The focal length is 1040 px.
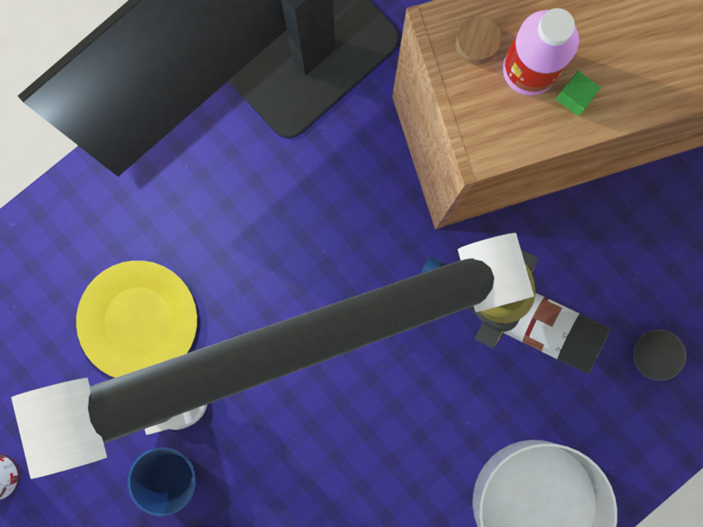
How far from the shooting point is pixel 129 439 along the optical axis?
1390mm

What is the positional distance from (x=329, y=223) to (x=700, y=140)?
1.690ft

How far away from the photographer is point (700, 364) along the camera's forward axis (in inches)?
55.12

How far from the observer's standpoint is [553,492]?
1380 mm

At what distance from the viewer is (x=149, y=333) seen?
4.588ft

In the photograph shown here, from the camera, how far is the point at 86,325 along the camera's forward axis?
1.390 meters

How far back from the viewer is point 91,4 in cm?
218.5

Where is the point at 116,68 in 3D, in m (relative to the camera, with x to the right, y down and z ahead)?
(-0.223, -0.186, 0.994)

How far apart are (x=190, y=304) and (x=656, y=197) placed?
0.647 meters

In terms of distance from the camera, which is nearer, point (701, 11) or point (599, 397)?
point (701, 11)

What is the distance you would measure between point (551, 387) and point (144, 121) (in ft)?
2.090

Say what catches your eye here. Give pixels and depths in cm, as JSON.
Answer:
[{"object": "ball", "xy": [659, 354], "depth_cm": 133.6}, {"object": "plate", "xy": [135, 318], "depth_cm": 140.0}]

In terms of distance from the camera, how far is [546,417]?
4.571 feet

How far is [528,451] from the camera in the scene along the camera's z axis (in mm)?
1385

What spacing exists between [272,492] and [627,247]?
0.580 metres

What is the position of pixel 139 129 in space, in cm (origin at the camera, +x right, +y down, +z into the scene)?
(-24.1, -15.2, 118.8)

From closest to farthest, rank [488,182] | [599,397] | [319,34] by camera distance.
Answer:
[488,182], [319,34], [599,397]

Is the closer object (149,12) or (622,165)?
(149,12)
